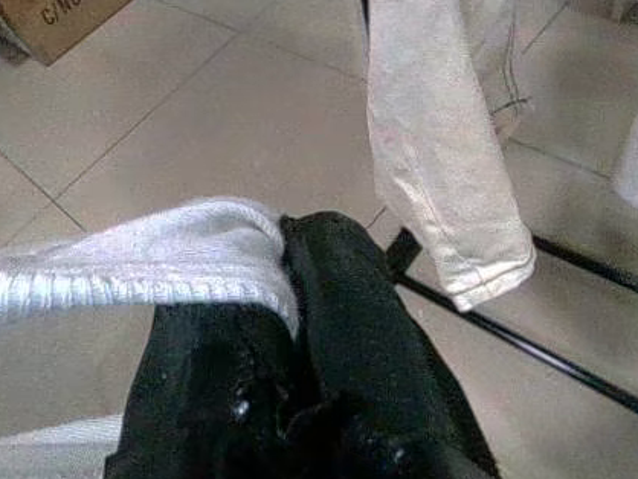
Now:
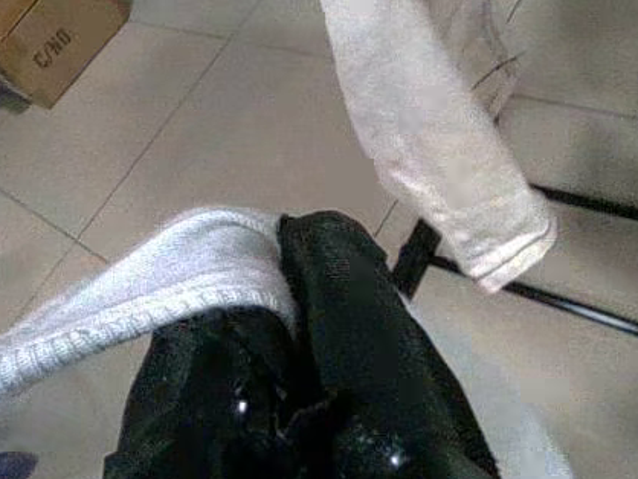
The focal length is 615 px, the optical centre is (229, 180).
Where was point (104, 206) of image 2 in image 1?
[87, 172]
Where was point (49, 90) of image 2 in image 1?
[50, 48]
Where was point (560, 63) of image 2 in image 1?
[555, 115]
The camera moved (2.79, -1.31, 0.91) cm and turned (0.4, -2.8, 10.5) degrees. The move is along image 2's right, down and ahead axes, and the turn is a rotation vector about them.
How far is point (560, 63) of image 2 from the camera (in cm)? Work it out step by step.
Same point in image 1: (555, 115)
Lens distortion: small
Without the rotation = (555, 115) rotated by (-0.4, 2.8, -10.5) degrees = (576, 55)
Disparity in x = 576 - 560 = 16 px
Pixels from centre = 576 - 229 = 347 px
Depth = (focal length * move right - pixels from centre * move ahead) / disparity = (615 * 2.79 - 347 * 0.91) / 16 = (1715.85 - 315.77) / 16 = 1400.08 / 16 = 87.5 cm
